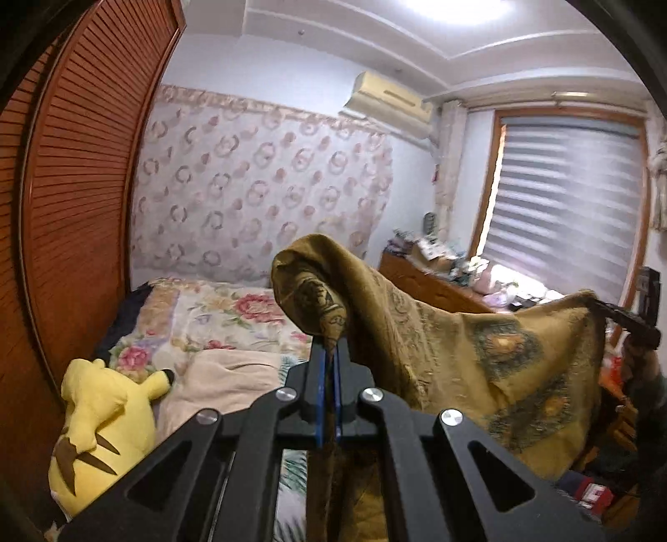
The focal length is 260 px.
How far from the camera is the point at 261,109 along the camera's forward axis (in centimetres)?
169.0

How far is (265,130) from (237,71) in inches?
24.82

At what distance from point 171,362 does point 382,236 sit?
7.142 feet

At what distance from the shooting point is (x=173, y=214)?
5.630 feet

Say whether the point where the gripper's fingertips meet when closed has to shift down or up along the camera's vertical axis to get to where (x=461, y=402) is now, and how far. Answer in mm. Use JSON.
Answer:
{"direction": "down", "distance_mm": 47}

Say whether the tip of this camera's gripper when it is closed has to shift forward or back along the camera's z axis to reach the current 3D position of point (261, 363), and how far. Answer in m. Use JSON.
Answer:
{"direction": "forward", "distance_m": 0.296}

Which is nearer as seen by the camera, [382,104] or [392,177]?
[382,104]

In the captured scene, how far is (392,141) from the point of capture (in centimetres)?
215.6

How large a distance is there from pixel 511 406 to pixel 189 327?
108.2 centimetres

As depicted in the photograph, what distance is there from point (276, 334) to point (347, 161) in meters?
1.651

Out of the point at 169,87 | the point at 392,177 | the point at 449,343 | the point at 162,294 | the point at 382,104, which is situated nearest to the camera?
the point at 449,343

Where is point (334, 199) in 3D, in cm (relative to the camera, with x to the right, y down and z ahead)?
(3.6, -67.9, 217.4)

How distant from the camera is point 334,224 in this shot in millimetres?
2251

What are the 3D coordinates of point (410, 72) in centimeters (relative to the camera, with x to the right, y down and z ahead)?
(73.8, -189.3, 173.2)

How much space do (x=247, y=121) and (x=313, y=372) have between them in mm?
2143

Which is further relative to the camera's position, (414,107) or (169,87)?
(414,107)

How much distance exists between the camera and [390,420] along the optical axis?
6.4 centimetres

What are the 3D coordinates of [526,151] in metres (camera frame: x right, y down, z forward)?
(1.609, -1.030, 1.458)

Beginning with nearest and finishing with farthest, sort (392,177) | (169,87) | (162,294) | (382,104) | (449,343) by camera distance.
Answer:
(449,343) → (162,294) → (169,87) → (382,104) → (392,177)

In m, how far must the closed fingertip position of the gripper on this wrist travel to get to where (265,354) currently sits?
0.368

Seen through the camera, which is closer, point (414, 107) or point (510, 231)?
point (510, 231)

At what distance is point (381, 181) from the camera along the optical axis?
224.4cm

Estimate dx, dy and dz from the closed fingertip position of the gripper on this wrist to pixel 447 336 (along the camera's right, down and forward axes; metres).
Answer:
(0.087, 0.010, 0.042)

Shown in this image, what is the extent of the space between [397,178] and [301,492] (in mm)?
2506

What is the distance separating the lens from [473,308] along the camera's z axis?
1.494m

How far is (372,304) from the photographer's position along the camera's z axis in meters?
0.127

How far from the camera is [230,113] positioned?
161.2cm
